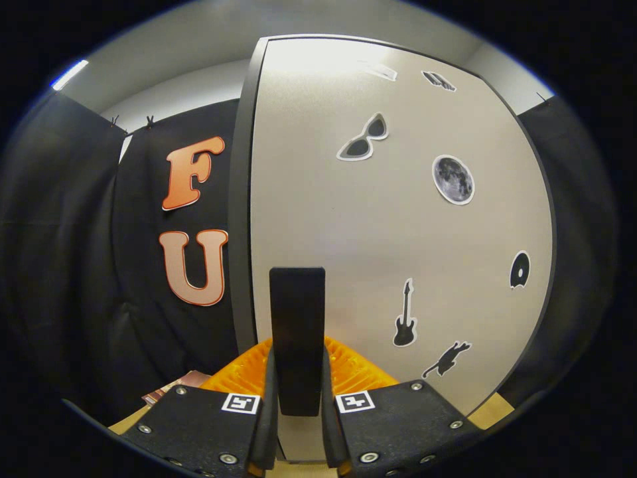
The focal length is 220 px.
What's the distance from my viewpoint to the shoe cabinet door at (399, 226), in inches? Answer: 5.7 in.
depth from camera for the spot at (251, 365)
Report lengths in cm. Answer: 9.7 cm, roughly.
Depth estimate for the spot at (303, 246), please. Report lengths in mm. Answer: It's about 149 mm away.
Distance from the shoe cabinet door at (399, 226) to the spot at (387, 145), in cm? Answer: About 7.1 cm apart.
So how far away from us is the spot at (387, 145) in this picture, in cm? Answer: 14.7 cm from the camera.
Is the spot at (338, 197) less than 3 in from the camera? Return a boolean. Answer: false
